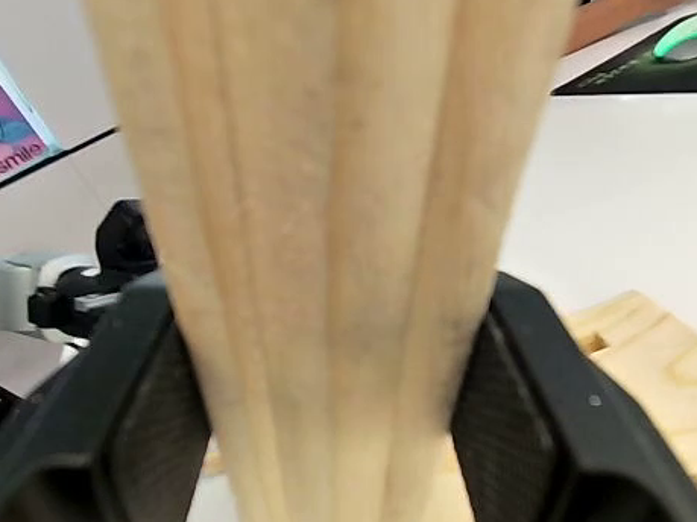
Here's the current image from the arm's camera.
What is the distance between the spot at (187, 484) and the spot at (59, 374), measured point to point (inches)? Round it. 1 in.
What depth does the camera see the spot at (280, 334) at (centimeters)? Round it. 6 cm.
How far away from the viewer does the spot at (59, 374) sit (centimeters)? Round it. 6 cm.
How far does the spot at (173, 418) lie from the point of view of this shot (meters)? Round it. 0.06 m.
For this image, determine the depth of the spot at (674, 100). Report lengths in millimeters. 501 mm.
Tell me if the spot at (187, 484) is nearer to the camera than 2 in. No.
